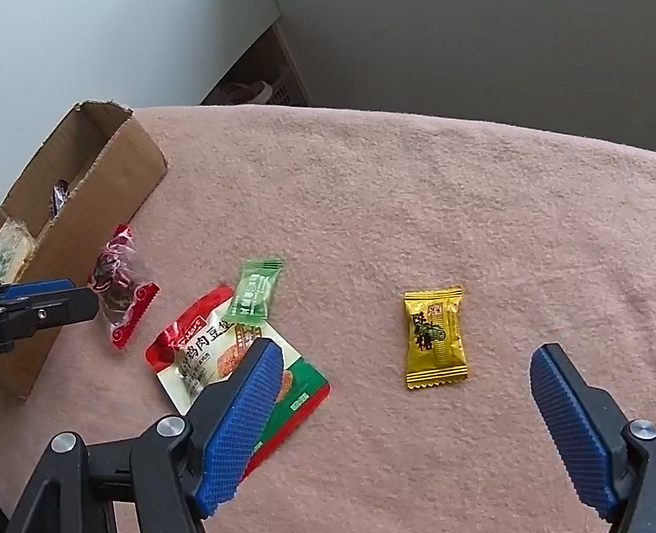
> What's the camera depth reading for the yellow candy near 434,338?
6.7 inches.
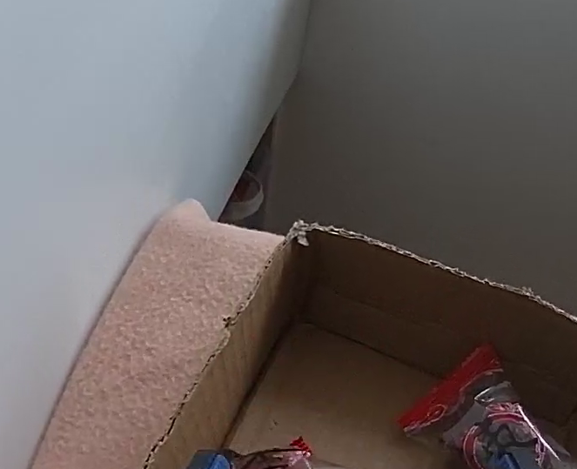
> What's the camera depth reading for the open cardboard box near 461,287?
8.4 inches.
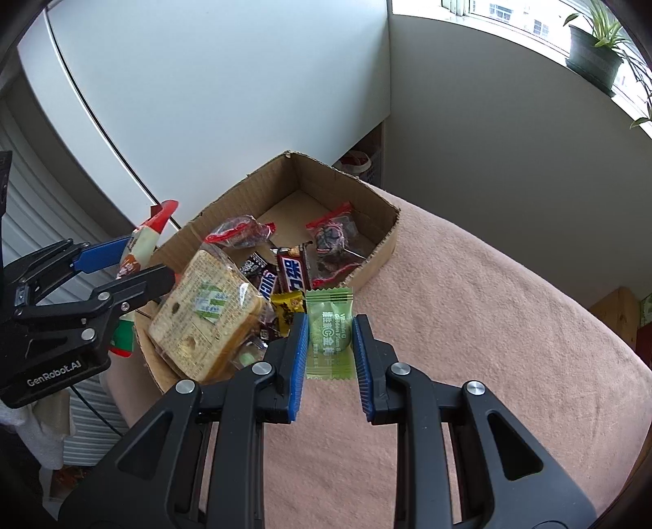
> What's the camera depth reading for point 458,148?
22.1 inches.
